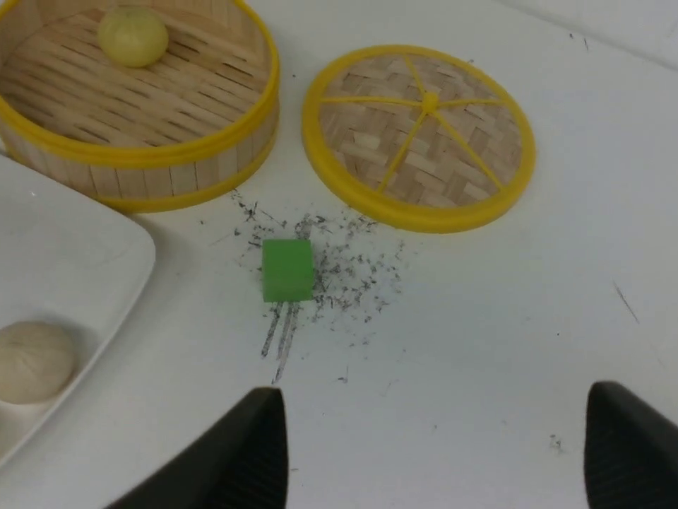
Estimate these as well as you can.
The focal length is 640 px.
Q: i wonder if the green cube at (x=286, y=253) is wider than 3in
A: nope
Q: Compute the norm of the vector from the basket at (x=151, y=136) to the green cube at (x=286, y=253). Use inches. Use a full sentence.
A: The Euclidean distance from the basket at (x=151, y=136) to the green cube at (x=286, y=253) measures 5.9in.
Q: the depth at the green cube at (x=286, y=253) in inches? Use a full sentence.
A: Seen from the camera, the green cube at (x=286, y=253) lies at a depth of 18.3in.
